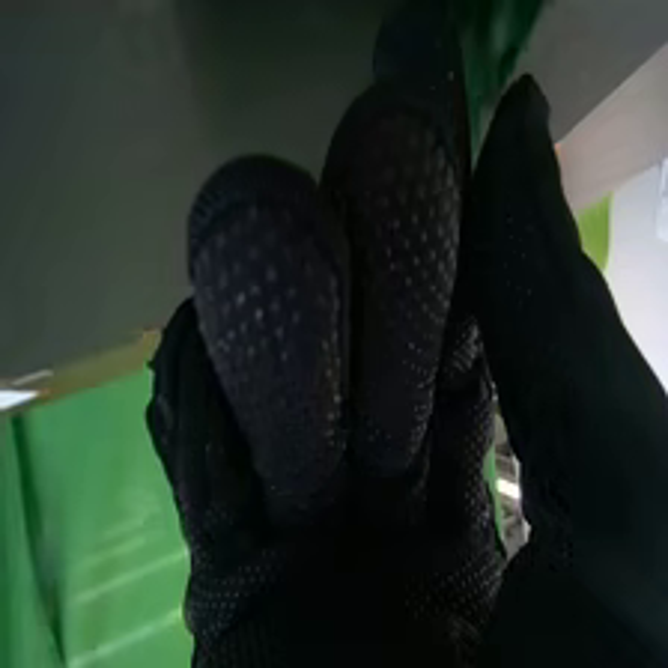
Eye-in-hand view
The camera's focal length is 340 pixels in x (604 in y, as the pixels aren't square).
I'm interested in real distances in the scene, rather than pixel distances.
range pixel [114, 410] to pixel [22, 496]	32 cm
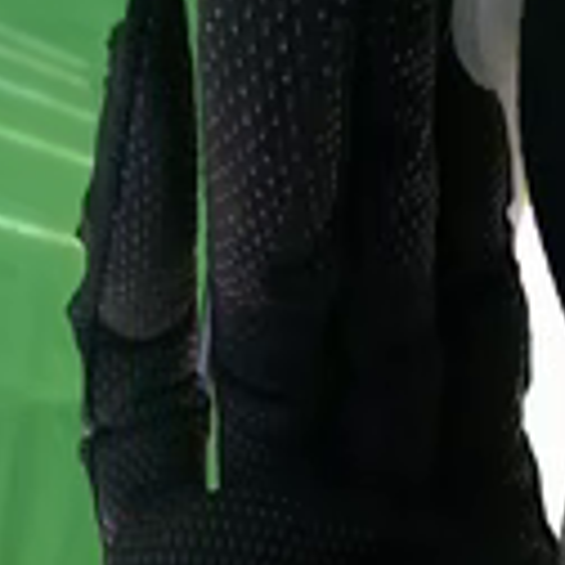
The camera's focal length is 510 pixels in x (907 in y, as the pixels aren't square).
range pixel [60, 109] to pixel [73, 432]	44 cm
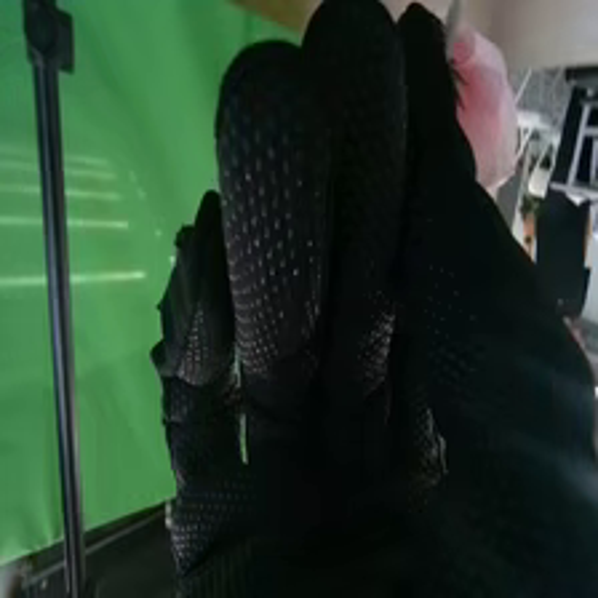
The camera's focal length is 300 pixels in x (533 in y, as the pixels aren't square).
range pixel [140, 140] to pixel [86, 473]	73 cm
